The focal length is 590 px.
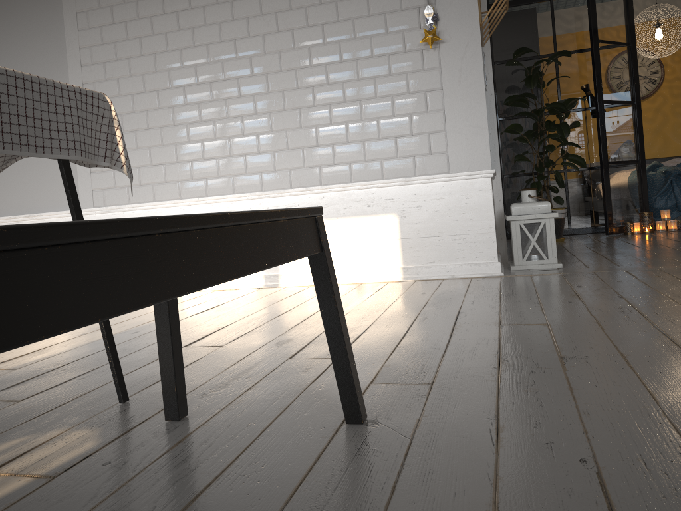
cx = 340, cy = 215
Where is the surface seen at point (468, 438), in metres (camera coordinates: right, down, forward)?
(0.24, 0.42, 1.10)

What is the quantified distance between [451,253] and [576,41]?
137 inches

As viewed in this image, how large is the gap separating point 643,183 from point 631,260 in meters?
2.47

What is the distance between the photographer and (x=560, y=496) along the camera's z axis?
0.86m

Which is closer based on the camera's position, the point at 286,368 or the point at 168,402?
the point at 168,402

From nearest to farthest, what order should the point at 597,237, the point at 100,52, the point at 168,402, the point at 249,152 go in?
the point at 168,402 → the point at 249,152 → the point at 100,52 → the point at 597,237

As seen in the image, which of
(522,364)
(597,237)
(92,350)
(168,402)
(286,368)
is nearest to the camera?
(168,402)

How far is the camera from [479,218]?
3.32 metres

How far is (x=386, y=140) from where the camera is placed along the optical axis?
3431mm

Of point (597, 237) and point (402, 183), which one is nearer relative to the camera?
point (402, 183)

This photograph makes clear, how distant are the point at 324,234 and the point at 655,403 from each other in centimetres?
76

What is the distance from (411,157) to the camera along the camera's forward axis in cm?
340

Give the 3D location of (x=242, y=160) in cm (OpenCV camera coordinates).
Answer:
(-61, -34, 367)

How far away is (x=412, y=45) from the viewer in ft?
11.0

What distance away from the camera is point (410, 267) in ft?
11.3

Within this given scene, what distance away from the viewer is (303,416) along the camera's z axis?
130 centimetres

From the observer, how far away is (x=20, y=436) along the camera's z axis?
4.33 ft

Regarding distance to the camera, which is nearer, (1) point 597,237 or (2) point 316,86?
(2) point 316,86

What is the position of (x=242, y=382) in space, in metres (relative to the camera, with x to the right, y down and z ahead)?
(-0.27, 0.46, 1.61)

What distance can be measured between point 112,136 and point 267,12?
2399mm

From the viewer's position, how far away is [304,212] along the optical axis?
1076mm

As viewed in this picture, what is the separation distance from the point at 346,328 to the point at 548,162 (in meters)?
4.32

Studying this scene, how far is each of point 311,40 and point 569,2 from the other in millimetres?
3435
